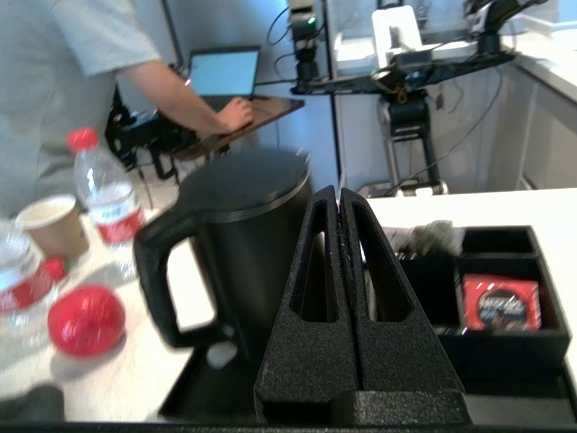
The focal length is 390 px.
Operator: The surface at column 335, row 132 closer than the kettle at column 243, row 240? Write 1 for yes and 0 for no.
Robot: 0
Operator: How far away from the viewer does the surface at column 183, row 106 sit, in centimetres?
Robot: I'd say 104.9 centimetres.
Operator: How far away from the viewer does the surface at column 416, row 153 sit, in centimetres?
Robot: 157.7 centimetres.
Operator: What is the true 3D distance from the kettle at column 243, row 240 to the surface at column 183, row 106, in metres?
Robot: Just about 0.807 metres.
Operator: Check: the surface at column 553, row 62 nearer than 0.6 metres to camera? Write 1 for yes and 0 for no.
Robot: 0
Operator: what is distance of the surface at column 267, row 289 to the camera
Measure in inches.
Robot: Roughly 14.6 inches from the viewpoint.
